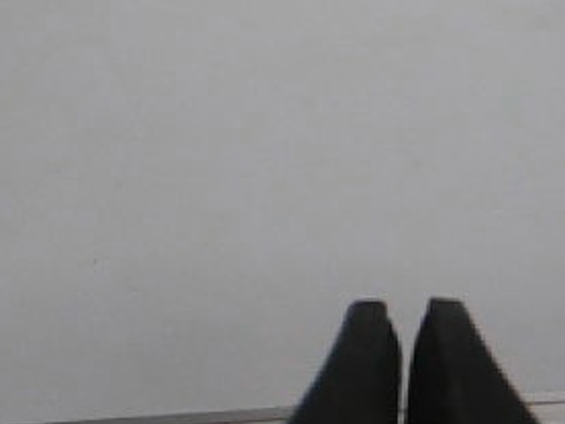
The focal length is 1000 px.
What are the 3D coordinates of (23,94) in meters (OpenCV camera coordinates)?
(-0.064, -0.030, 0.259)

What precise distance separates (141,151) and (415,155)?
67 millimetres

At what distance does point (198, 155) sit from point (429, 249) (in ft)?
0.199

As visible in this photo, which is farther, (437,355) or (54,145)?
(54,145)

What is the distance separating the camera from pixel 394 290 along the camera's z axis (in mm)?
239

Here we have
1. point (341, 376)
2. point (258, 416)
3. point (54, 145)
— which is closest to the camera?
point (341, 376)

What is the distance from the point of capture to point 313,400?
0.300 ft

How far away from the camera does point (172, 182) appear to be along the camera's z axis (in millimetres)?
250

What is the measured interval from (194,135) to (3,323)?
60 mm

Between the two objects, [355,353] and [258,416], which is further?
[258,416]

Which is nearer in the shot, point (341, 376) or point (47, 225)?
point (341, 376)

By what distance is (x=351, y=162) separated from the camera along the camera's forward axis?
24.6 centimetres

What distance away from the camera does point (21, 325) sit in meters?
0.246

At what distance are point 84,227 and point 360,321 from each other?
0.501 feet

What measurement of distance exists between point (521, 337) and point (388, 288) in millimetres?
33

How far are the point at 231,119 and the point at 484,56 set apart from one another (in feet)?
0.214

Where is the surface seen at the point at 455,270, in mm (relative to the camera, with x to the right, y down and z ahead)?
(41, 14, 238)

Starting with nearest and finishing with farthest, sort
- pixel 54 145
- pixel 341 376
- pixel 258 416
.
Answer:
pixel 341 376, pixel 258 416, pixel 54 145

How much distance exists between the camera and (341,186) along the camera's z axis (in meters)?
0.245

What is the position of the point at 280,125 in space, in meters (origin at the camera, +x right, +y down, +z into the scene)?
(-0.001, -0.021, 0.250)

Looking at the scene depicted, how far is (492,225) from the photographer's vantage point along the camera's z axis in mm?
239

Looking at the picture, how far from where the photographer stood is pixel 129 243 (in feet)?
0.812

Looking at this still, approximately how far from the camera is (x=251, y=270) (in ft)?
0.799
